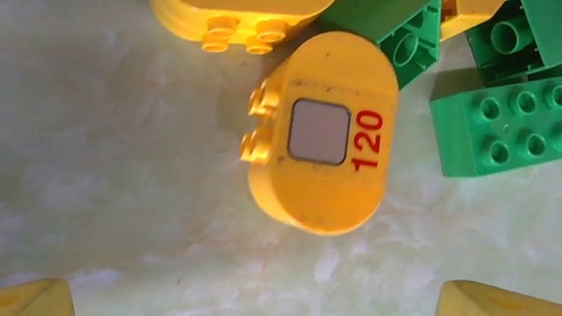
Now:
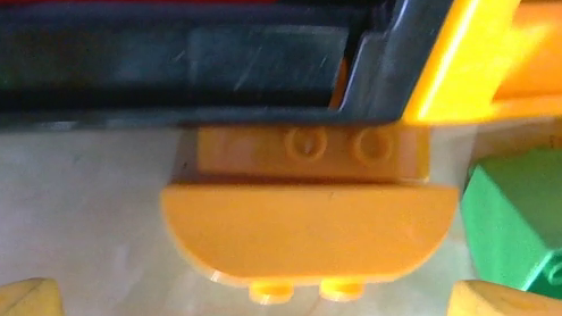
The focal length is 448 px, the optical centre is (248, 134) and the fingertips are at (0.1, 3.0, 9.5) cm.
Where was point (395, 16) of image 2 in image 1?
out of view
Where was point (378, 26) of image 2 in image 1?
out of view
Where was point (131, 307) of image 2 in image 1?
[120, 76]
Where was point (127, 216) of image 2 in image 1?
[116, 11]
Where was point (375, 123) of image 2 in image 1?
out of view
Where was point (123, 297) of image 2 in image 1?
[114, 68]
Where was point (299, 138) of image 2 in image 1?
out of view
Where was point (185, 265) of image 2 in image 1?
[159, 48]
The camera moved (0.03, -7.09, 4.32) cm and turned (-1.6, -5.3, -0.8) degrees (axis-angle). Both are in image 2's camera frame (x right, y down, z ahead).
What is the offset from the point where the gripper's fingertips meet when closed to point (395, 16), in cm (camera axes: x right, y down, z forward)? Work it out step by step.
In image 1: out of view, so can't triangulate
Estimated depth ≈ 7.6 cm
Right of the camera = (x - centre x) × depth / focal length = (395 - 248) × 7.6 / 448 = 2.5 cm
Down from the camera = (y - centre y) × depth / focal length = (16 - 134) × 7.6 / 448 = -2.0 cm
Offset = (right, down, depth) - fingertips = (2.5, -2.0, 7.6) - (0.1, 3.0, 9.5) = (2.4, -5.0, -1.9) cm
Between the fingers? no
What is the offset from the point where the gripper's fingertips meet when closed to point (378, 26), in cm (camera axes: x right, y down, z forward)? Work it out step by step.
In image 1: out of view, so can't triangulate
Estimated depth ≈ 7.9 cm
Right of the camera = (x - centre x) × depth / focal length = (378 - 248) × 7.9 / 448 = 2.3 cm
Down from the camera = (y - centre y) × depth / focal length = (26 - 134) × 7.9 / 448 = -1.9 cm
Offset = (right, down, depth) - fingertips = (2.3, -1.9, 7.9) - (0.1, 3.0, 9.5) = (2.2, -4.9, -1.6) cm
Between the fingers? no
